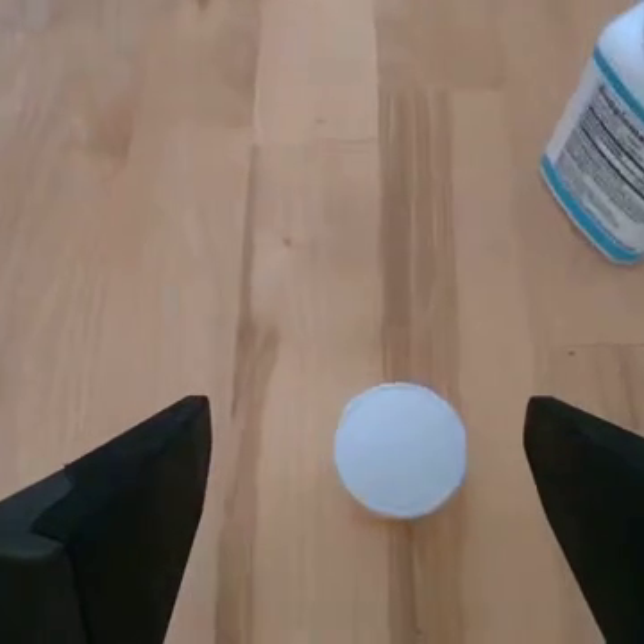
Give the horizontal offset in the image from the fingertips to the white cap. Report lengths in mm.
7 to the right
